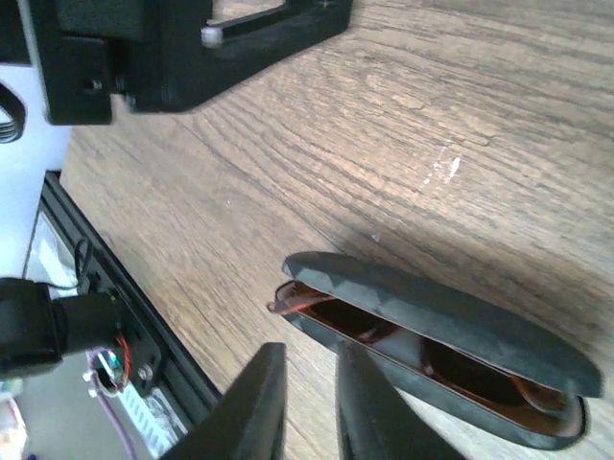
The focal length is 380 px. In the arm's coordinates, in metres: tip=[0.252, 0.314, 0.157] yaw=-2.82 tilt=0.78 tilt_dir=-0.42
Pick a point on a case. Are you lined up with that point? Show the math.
Case: pixel (478, 379)
Where the gripper would land, going straight down: (425, 317)
Offset right in the picture: about 0.017 m
Offset up in the picture: about -0.029 m
Picture right, in the arm's axes = (cos(yaw), sin(yaw)) = (cos(-2.82), sin(-2.82)) = (-0.949, -0.316)
Picture up, in the arm's axes = (-sin(yaw), cos(yaw)) = (0.316, -0.949)
Move = offset right * picture right + offset up * picture up = 0.017 * (-0.949, -0.316) + (-0.029) * (0.316, -0.949) = (-0.025, 0.022) m
Goal = tip + move = (0.252, 0.314) + (-0.025, 0.022) = (0.227, 0.336) m
Distance to move = sqrt((-0.025)^2 + 0.022^2) = 0.033 m
Lined up (within 0.02 m)? 0.033 >= 0.02, so no
